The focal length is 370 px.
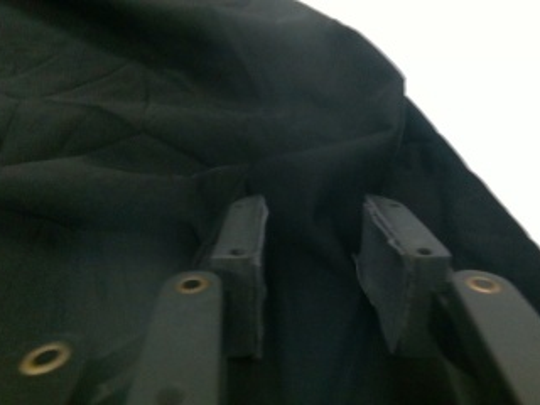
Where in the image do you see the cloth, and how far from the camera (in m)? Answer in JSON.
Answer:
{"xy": [91, 127], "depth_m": 0.149}

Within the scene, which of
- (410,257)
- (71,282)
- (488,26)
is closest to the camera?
(410,257)

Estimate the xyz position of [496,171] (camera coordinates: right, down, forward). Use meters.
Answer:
(0.080, -0.011, 0.126)

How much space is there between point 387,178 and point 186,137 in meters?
0.074

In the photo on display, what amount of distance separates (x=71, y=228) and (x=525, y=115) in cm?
17.9

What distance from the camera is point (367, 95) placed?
0.450 feet

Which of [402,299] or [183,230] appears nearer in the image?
[402,299]

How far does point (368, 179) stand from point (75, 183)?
0.323ft

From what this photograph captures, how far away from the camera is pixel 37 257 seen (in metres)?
0.120

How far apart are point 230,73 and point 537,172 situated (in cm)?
12.8

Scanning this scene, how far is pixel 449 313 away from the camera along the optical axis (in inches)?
2.63

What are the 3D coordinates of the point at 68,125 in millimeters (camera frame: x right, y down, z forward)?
(-82, -31, 151)

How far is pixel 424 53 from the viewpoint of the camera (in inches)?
6.53

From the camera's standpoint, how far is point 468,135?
0.141 meters

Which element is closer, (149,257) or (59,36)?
(149,257)

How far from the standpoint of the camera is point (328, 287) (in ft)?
0.348

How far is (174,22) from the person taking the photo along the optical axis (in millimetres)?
166

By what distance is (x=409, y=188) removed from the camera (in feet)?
0.402
